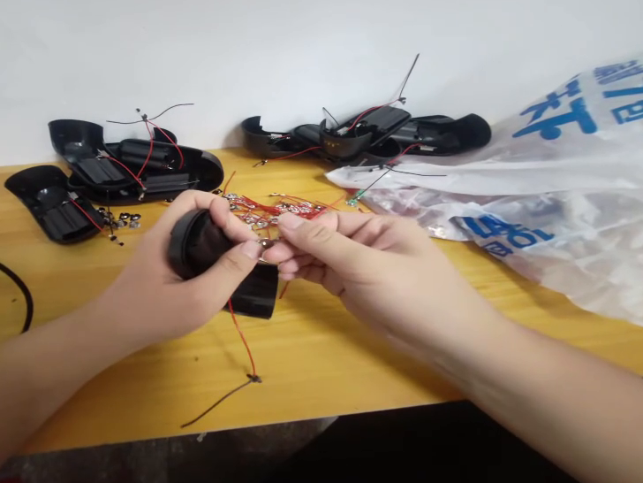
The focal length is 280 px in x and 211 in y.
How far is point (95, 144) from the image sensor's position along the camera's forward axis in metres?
0.277

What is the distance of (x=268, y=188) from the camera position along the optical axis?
0.342 metres

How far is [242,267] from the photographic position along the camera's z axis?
16.6 centimetres

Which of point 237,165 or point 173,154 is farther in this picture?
point 237,165

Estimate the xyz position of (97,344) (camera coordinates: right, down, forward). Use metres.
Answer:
(-0.116, 0.074, 0.129)

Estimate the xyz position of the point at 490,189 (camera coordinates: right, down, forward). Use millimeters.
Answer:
(155, -69, 330)

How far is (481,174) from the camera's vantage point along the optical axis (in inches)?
12.94

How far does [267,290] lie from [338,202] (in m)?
0.166

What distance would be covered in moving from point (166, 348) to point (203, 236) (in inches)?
5.63

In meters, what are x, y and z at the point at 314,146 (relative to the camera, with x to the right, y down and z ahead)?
(-0.008, -0.163, 0.366)

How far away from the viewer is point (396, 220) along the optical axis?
19.7 cm

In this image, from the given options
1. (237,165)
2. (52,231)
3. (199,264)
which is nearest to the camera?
(199,264)

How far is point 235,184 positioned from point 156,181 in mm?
99

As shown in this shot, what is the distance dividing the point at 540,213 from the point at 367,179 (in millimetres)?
153

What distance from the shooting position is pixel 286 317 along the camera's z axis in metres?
0.250

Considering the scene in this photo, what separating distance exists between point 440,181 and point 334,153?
0.116 metres

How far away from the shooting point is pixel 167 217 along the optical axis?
0.148 metres

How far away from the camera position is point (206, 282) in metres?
0.147

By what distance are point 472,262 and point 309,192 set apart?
0.610 feet

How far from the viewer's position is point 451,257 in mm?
340

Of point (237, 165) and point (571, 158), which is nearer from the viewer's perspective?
point (571, 158)

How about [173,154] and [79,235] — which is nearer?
[79,235]

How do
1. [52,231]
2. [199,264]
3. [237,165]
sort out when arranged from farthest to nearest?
1. [237,165]
2. [52,231]
3. [199,264]
